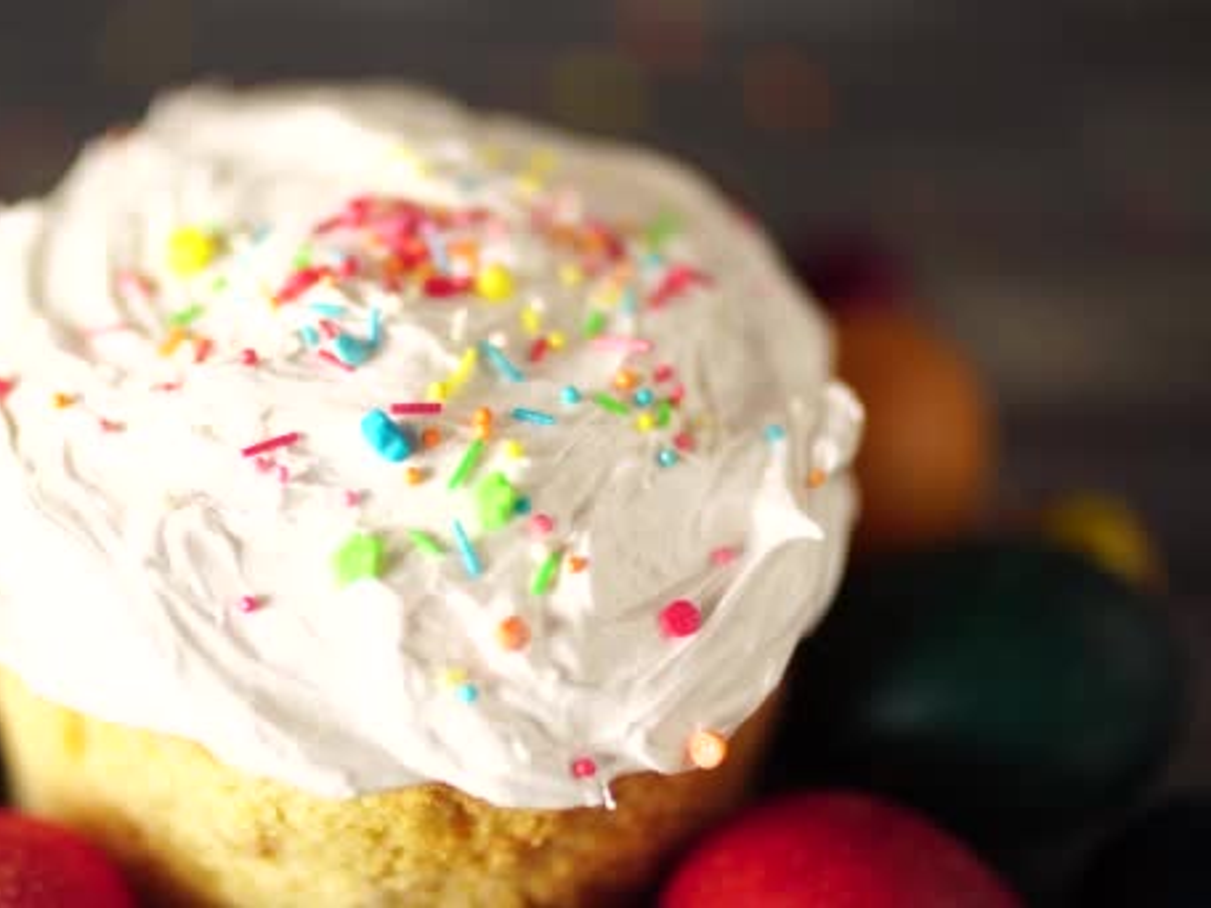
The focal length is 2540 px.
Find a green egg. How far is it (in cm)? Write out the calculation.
Position in the image: (989, 686)
Endpoints: (792, 686), (1175, 691)
Apparent span = √((1175 - 792)² + (691 - 686)²) = 383 px
Real span ≈ 5.8 cm
Distance = focal length · real span / apparent span = 2540 · 5.8 / 383 = 38.5 cm
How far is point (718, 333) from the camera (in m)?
0.371
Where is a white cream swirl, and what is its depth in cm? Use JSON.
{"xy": [229, 365], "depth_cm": 35.0}
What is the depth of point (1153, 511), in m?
0.517
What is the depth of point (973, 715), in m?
0.383
